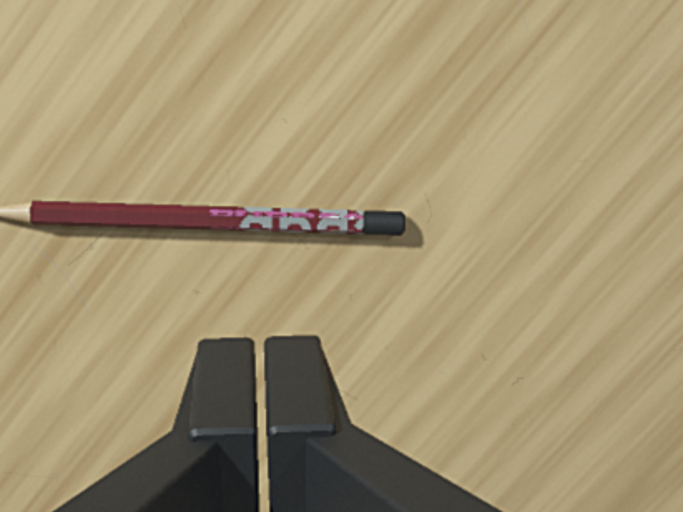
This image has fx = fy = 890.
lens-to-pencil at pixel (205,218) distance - 10.6in
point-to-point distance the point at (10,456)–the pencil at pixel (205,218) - 4.3in
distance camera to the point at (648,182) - 11.1in
